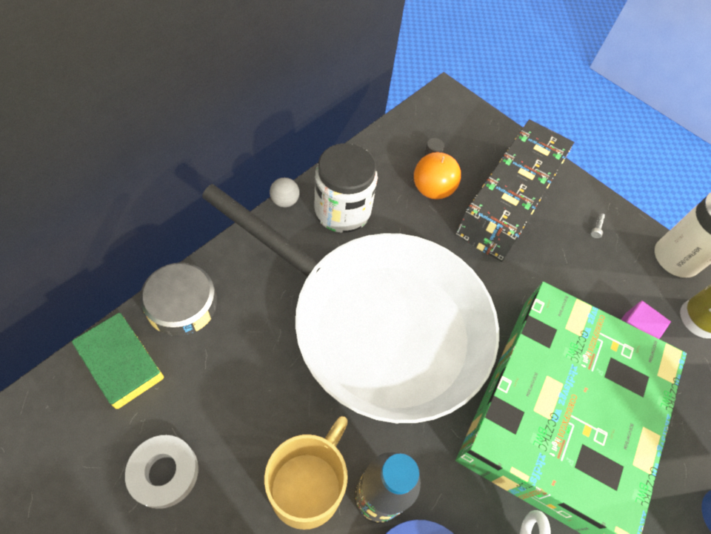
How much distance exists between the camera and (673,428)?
653 millimetres

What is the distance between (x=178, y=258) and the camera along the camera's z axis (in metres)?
0.910

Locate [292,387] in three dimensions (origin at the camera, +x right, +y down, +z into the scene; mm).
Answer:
(-73, 140, 638)

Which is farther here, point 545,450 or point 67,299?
point 67,299

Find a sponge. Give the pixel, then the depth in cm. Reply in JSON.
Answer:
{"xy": [117, 360], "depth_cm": 61.2}

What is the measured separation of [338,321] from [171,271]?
0.211 metres

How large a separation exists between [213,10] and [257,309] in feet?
1.158

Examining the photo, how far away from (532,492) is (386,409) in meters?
0.173

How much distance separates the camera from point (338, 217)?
0.713 metres

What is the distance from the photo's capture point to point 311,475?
0.589m

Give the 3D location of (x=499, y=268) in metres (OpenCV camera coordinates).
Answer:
(0.195, 0.002, 0.742)

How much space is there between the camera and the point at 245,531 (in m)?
0.561

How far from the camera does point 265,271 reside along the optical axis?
71.0cm

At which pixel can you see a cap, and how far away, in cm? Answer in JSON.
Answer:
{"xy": [434, 146], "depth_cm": 80.6}

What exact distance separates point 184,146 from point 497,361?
497 millimetres

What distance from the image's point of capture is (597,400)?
0.596 meters

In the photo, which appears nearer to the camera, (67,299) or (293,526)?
(293,526)

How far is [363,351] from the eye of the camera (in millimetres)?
663

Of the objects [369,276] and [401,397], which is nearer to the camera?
[401,397]
